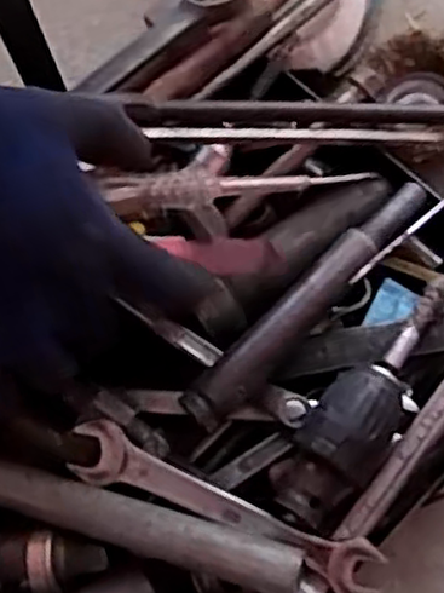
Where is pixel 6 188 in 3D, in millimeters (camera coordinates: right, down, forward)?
(-73, -37, 303)

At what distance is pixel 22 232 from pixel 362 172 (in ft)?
0.609

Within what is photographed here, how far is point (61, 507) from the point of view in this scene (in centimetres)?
38.2

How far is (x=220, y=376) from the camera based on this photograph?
0.392 m

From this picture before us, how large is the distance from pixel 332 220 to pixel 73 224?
149 mm

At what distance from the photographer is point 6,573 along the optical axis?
0.380m

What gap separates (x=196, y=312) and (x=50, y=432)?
0.085 m

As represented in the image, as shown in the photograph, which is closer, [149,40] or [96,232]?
[96,232]

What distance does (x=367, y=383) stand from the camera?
374 millimetres

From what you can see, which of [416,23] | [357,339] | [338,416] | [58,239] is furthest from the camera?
[416,23]

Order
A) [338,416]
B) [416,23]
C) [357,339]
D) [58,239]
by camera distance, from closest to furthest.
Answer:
[58,239] < [338,416] < [357,339] < [416,23]

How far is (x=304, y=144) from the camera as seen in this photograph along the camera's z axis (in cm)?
42.4

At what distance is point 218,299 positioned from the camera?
0.414 m

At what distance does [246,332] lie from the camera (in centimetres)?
40.4

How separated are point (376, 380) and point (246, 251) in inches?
3.34

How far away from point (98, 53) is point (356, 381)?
0.275 m

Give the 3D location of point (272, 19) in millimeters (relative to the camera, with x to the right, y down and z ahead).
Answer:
(25, -139, 439)

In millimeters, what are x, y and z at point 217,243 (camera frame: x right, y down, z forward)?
(-2, -24, 403)

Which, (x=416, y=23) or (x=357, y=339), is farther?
(x=416, y=23)

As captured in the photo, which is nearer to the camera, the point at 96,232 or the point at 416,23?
the point at 96,232

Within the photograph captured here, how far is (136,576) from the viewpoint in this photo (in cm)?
38.4

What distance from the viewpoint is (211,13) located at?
0.422 meters

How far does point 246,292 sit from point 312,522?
0.112m
